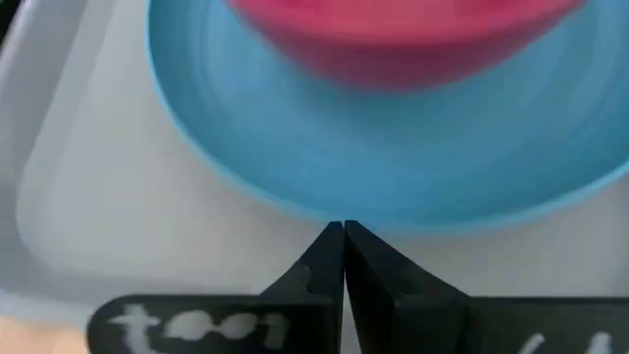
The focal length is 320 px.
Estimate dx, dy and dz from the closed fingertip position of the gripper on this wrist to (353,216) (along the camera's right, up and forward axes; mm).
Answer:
(5, 4, 21)

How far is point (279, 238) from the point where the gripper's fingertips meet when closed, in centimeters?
5.1

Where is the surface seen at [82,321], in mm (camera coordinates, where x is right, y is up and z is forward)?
(-112, -67, 151)

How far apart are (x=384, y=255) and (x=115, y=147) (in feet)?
0.56

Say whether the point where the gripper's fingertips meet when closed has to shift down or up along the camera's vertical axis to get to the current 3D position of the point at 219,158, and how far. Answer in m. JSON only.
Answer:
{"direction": "up", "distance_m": 0.028}

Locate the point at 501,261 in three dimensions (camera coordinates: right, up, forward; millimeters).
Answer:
(78, -34, 133)

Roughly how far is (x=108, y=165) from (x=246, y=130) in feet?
0.29

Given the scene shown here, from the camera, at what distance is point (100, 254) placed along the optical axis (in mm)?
165

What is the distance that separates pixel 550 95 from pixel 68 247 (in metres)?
0.25

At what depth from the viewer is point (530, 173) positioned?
130 millimetres

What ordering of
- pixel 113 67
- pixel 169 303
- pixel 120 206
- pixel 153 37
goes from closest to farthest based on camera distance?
1. pixel 169 303
2. pixel 153 37
3. pixel 120 206
4. pixel 113 67

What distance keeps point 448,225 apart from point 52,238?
0.20 meters

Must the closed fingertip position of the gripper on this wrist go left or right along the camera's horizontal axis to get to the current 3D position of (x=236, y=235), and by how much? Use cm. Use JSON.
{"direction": "left", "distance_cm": 4.9}

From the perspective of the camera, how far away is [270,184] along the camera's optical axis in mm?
139

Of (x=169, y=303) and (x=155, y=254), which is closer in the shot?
(x=169, y=303)

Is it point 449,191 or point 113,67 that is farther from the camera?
point 113,67

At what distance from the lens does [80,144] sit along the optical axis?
0.611 feet

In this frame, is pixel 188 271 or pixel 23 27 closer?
pixel 188 271

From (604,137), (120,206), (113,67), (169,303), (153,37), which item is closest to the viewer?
(169,303)

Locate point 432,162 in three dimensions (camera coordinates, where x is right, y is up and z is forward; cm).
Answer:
(5.3, 0.8, 14.4)

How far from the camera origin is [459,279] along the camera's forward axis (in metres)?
0.13

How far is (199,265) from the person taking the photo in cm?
15.5

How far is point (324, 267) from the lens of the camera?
0.232 feet

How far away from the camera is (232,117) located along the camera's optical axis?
159 mm

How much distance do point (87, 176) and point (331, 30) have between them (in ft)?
0.54

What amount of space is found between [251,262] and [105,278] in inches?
3.07

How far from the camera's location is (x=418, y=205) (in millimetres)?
133
